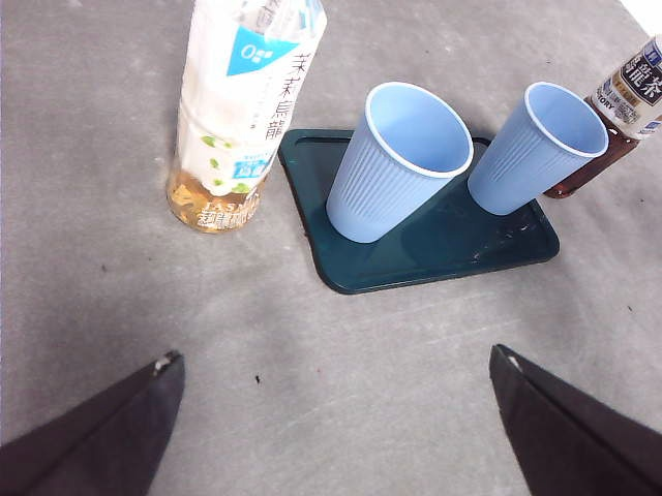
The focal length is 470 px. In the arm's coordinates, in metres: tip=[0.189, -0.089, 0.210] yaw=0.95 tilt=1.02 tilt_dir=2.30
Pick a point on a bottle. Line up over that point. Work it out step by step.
Bottle: pixel (626, 100)
Where the gripper would land: (232, 488)
Gap right in the picture ≈ 0.294 m
Gap up in the picture ≈ 0.306 m
Picture right, in the arm's axes = (cos(yaw), sin(yaw)) = (cos(0.95), sin(0.95)) = (0.582, 0.813)
Picture up, in the arm's axes = (-sin(yaw), cos(yaw)) = (-0.813, 0.582)
Move = gap right * picture right + gap up * picture up = 0.294 * (0.582, 0.813) + 0.306 * (-0.813, 0.582) = (-0.078, 0.417) m
New position = tip + move = (0.189, -0.089) + (-0.078, 0.417) = (0.111, 0.328) m
Length of the move = sqrt((-0.078)^2 + 0.417^2) = 0.424 m
Lined up before moving (within 0.02 m)? 0.424 >= 0.02, so no
